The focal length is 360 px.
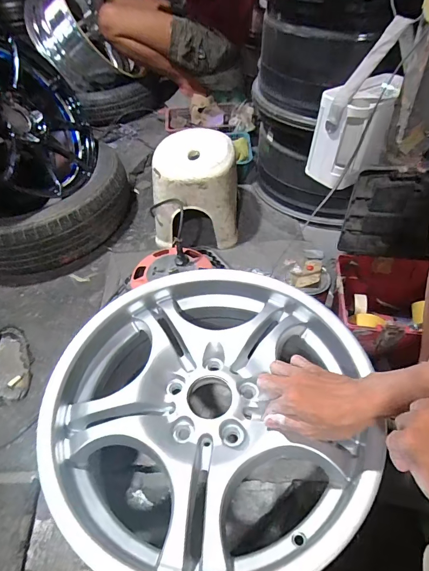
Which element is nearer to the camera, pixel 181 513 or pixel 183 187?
pixel 181 513

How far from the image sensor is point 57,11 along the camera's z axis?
1.254 meters

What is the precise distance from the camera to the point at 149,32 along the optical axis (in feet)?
4.051

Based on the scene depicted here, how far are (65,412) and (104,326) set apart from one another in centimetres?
14.7

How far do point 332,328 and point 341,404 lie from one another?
181 mm

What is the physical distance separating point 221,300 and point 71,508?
15.11 inches

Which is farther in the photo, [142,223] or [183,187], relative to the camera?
[142,223]

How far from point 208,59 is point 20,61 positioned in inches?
26.24

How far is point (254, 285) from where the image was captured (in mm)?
642

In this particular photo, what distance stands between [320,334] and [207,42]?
1.145 metres

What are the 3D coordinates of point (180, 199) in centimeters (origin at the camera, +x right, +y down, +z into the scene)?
(-8.6, -21.9, 90.6)

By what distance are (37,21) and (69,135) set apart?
0.646 meters

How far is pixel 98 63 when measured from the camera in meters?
1.330

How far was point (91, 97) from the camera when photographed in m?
1.376

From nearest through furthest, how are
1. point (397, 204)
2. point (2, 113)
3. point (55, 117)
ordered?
1. point (397, 204)
2. point (2, 113)
3. point (55, 117)

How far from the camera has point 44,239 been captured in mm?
904

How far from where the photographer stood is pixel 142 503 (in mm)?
605

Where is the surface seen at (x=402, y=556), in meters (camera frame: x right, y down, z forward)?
(0.281, 0.405, 0.533)

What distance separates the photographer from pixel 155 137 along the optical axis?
1.428 metres

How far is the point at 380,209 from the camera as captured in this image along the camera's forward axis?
696 mm

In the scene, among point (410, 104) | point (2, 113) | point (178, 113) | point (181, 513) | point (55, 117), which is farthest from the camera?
point (178, 113)

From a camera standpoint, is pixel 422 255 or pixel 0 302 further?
pixel 0 302

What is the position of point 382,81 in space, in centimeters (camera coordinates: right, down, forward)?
(31.1, -37.7, 65.9)
